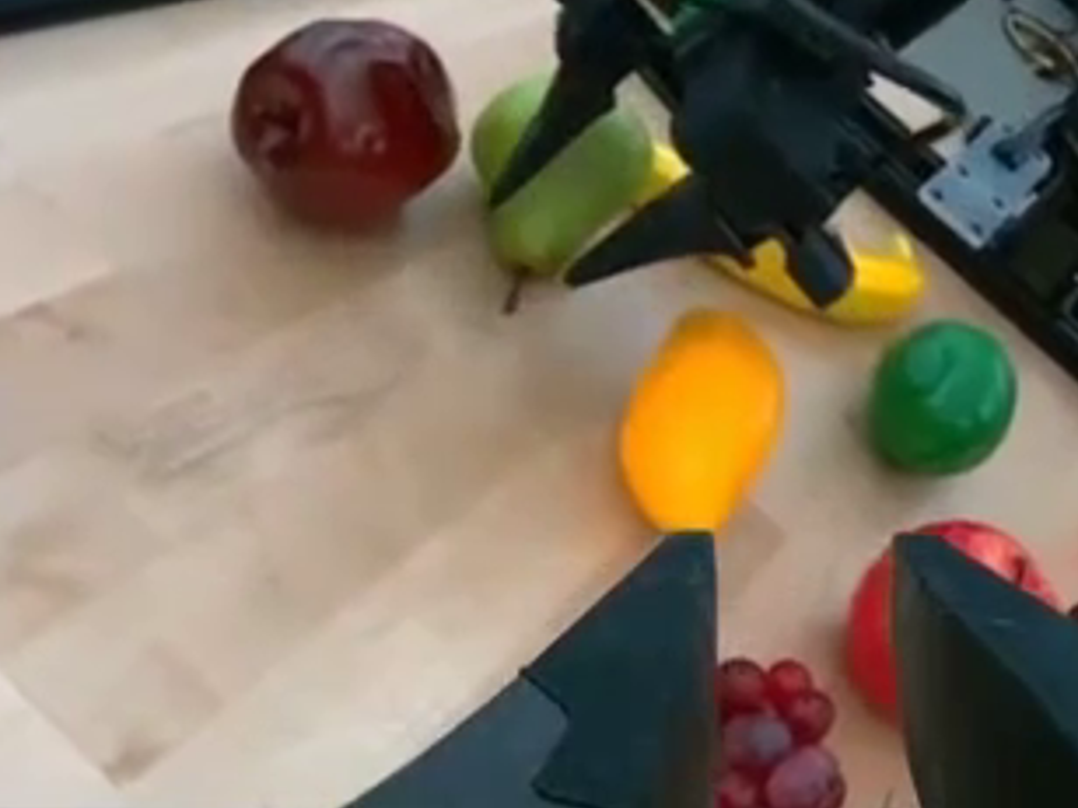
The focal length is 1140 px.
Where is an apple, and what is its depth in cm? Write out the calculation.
Pixel: (348, 124)
Endpoints: (272, 194), (423, 43)
Apparent size = √((423 − 272)² + (194 − 43)²) = 214 px
Real size ≈ 7.9 cm
Distance = focal length × real size / apparent size = 1140 × 7.9 / 214 = 42.1 cm
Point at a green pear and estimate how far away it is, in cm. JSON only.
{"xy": [540, 225], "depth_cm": 46.9}
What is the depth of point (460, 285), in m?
0.464
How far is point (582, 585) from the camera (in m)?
0.401
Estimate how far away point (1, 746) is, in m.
0.278
